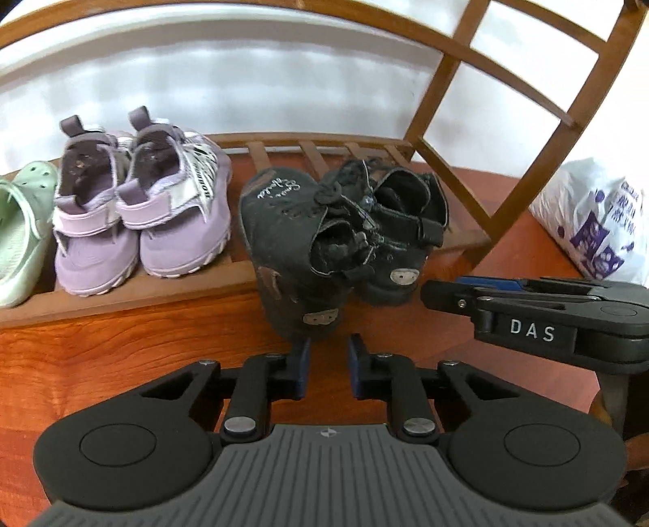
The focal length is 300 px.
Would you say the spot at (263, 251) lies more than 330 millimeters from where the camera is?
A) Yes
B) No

B

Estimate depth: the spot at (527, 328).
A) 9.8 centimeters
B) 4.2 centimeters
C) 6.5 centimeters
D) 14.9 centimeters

A

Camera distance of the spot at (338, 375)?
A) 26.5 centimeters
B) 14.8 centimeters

A

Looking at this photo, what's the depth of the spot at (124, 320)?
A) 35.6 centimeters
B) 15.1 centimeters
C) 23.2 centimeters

C

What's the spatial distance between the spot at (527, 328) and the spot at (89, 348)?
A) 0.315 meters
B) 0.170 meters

A

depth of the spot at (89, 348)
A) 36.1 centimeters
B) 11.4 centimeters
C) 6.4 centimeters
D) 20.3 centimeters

D

